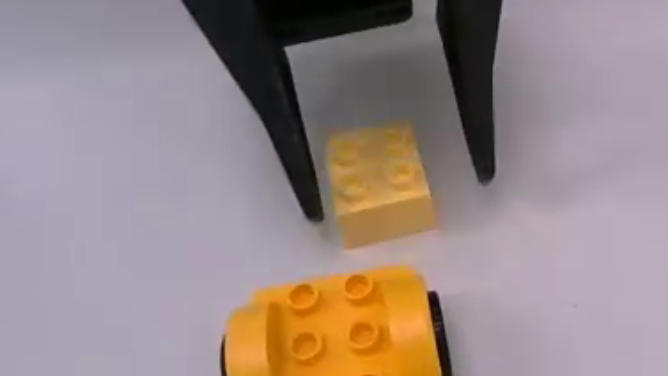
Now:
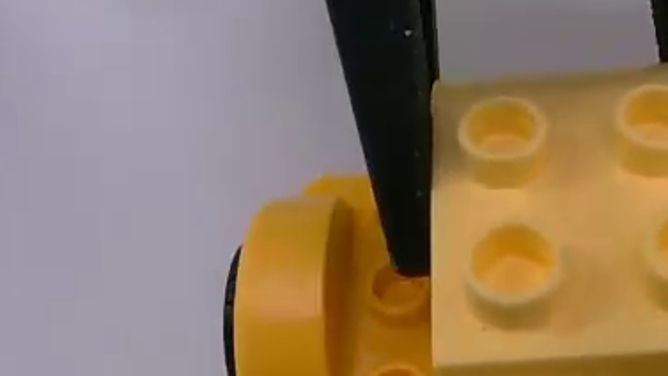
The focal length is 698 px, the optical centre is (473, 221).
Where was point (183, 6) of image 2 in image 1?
[139, 191]
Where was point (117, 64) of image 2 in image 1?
[103, 240]
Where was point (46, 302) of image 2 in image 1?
out of view
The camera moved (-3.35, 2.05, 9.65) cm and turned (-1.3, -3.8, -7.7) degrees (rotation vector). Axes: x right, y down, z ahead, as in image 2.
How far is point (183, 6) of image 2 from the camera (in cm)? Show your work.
Match in image 1: (139, 191)
Lens distortion: small
With the camera's turn undone = (139, 191) rotated by (1.3, 3.8, 7.7) degrees = (201, 136)
Shift in y = 136 - 6 = 130 px
Pixels from centre = 136 - 221 = -85 px
Depth = (focal length · move down - pixels from centre · move ahead) / shift = (698 · 2.05 - (-85) · 9.65) / 130 = (1430.9 - (-820.25)) / 130 = 2251.15 / 130 = 17.3 cm
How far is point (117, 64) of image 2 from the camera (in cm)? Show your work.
Match in image 1: (103, 240)
Lens distortion: small
With the camera's turn undone = (103, 240) rotated by (1.3, 3.8, 7.7) degrees = (162, 179)
Shift in y = 179 - 64 = 115 px
Pixels from centre = 179 - 221 = -42 px
Depth = (focal length · move down - pixels from centre · move ahead) / shift = (698 · 2.05 - (-42) · 9.65) / 115 = (1430.9 - (-405.3)) / 115 = 1836.2 / 115 = 16.0 cm
